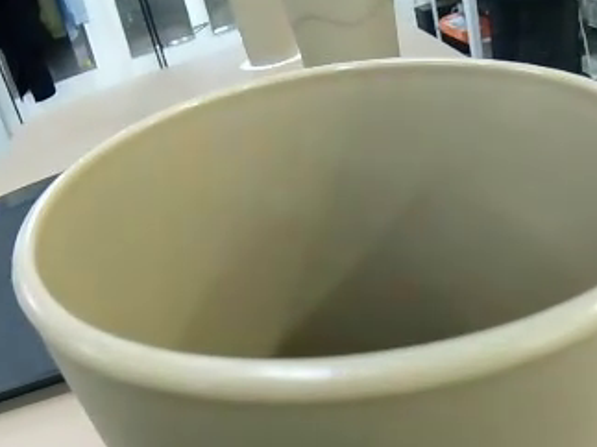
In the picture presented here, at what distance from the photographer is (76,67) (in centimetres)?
382.4

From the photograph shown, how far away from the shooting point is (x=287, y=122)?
111mm

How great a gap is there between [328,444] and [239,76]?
0.81 m

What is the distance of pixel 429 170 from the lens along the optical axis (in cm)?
11.0

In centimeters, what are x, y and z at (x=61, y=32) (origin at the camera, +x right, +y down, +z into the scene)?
(-141.0, -113.4, 370.9)

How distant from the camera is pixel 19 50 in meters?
3.67

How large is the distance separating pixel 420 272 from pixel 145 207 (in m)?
0.05

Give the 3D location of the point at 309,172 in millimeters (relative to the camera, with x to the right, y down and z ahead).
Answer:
(2, -9, 114)

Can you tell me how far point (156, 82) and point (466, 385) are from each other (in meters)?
0.94

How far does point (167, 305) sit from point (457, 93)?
57 millimetres

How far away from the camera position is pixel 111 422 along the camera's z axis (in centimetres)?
6.2

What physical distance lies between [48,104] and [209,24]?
108.0 centimetres

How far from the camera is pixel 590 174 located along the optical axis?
89 millimetres

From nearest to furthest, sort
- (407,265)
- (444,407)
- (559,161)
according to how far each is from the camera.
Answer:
1. (444,407)
2. (559,161)
3. (407,265)

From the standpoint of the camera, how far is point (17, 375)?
0.37 metres

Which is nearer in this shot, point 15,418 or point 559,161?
point 559,161

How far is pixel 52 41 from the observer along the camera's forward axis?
371.9 centimetres

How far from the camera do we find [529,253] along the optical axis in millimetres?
104

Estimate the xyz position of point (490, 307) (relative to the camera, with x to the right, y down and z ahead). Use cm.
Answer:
(3.3, 1.5, 11.3)

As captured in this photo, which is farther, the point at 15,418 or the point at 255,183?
the point at 15,418

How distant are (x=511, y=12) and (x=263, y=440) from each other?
2.41m

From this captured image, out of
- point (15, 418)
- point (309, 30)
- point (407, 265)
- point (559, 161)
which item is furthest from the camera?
point (309, 30)

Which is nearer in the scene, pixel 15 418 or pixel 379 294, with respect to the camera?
pixel 379 294
